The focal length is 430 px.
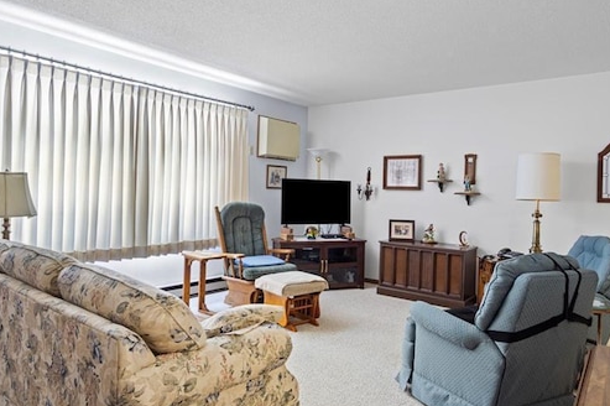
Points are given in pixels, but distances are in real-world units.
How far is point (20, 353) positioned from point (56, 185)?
2231 mm

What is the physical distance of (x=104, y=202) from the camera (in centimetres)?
411

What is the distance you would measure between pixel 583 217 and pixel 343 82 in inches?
117

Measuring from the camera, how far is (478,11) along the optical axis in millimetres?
2948

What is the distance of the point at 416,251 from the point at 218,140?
2719 mm

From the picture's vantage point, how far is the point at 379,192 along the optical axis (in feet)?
19.6

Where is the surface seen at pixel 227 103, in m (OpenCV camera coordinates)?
(-0.95, -1.22, 5.28)

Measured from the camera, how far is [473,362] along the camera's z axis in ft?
7.28

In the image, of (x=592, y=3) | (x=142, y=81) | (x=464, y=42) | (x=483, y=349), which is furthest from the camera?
(x=142, y=81)

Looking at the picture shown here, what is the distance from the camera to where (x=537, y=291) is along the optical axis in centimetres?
206

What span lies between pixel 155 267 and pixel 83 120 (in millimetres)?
1685

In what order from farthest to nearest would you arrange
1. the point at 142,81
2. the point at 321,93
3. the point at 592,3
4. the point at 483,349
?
1. the point at 321,93
2. the point at 142,81
3. the point at 592,3
4. the point at 483,349

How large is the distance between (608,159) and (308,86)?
10.9 feet

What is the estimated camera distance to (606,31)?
3.23 meters

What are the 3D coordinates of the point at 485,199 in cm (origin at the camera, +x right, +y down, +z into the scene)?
(213, -4, 506)

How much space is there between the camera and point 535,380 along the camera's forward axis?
2.21 meters

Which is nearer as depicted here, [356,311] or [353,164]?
[356,311]

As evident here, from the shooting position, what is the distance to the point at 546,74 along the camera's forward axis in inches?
176

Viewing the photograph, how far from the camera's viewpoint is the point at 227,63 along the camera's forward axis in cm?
442

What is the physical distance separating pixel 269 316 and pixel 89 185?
8.87 feet

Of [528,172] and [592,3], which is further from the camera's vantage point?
[528,172]

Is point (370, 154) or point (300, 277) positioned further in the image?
point (370, 154)

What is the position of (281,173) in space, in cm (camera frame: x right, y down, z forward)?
(-33, -42, 616)
